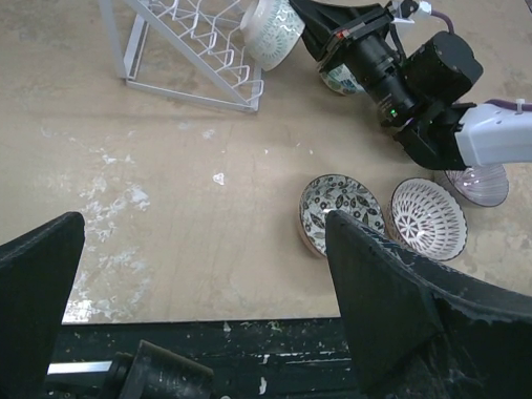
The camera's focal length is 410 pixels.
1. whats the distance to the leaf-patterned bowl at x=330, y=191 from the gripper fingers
Approx. 43.1 centimeters.
